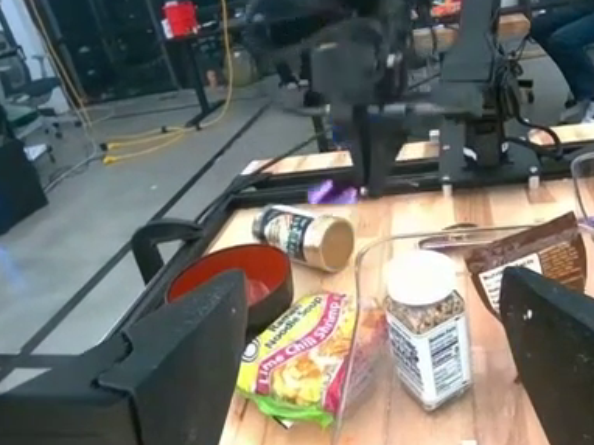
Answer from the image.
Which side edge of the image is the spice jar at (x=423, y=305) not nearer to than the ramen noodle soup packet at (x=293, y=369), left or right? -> Left
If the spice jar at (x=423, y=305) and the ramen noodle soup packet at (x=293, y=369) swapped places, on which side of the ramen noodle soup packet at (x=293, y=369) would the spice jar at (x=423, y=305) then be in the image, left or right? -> Left
